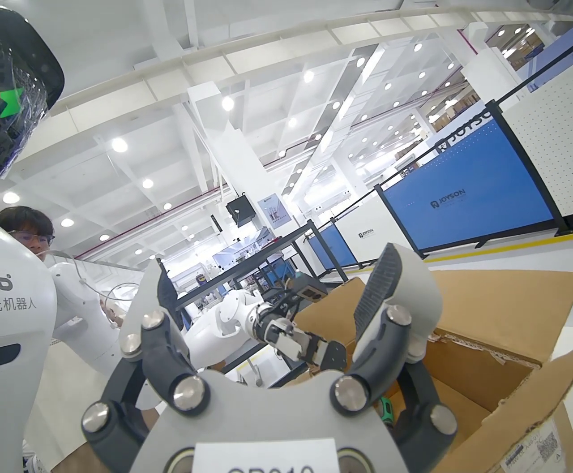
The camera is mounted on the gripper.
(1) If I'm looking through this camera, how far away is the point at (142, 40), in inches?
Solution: I'd say 132.5 in.
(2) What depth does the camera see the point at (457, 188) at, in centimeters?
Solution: It's roughly 206.2 cm from the lens.
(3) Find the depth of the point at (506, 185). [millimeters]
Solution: Its depth is about 1710 mm.
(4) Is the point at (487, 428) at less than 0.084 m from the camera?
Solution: No.
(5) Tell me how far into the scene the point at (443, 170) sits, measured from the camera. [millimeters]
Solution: About 2091 mm.
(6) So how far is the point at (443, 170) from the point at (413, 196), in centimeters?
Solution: About 46.6 cm apart.
